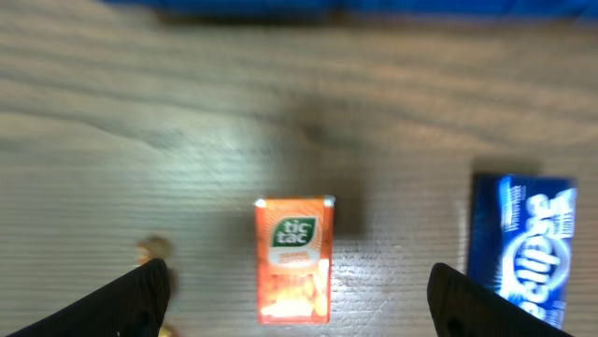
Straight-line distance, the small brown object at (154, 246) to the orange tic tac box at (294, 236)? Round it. 7 cm.
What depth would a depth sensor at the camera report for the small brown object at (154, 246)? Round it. 16 cm.
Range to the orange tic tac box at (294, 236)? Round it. 15 cm.
